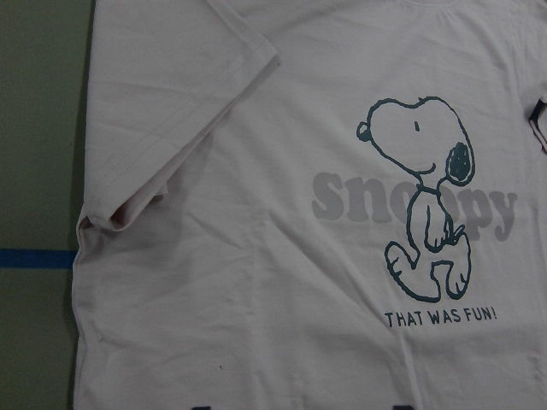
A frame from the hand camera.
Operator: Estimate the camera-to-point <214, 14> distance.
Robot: 0.277 m.
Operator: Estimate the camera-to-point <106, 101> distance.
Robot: 0.237 m.
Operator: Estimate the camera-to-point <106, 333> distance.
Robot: 0.216 m.
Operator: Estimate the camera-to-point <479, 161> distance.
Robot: 0.354 m.
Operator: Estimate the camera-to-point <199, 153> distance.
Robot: 0.255 m.
